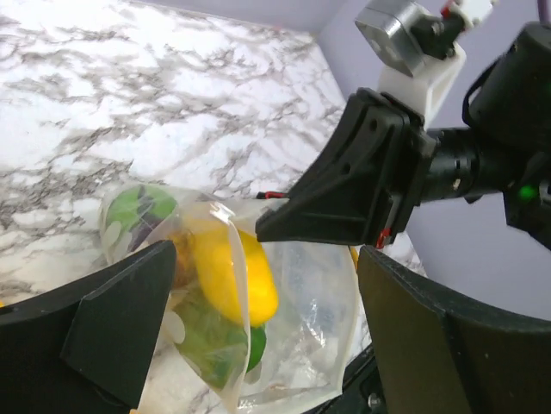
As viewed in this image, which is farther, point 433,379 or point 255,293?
point 255,293

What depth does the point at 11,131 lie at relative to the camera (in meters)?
0.39

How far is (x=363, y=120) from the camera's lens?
22.4cm

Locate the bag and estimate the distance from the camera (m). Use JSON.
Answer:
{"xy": [327, 320], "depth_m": 0.562}

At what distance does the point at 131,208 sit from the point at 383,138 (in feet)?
0.82

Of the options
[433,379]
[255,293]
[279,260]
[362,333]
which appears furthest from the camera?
[362,333]

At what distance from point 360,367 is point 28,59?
67.8cm

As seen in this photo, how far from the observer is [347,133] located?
0.756ft

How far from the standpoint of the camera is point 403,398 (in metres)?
0.09

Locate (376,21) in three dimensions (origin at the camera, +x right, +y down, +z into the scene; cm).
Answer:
(5.7, -10.8, 19.1)

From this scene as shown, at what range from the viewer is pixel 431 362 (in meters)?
0.08

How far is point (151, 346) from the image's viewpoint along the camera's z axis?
12.4cm

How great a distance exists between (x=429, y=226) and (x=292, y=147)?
16.24 inches

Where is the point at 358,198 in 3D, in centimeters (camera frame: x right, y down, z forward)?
(5.7, -0.9, 23.8)

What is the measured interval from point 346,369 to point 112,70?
60.3cm

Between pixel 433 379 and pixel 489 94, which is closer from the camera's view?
pixel 433 379

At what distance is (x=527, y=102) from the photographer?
20.7cm

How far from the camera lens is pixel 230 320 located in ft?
0.86
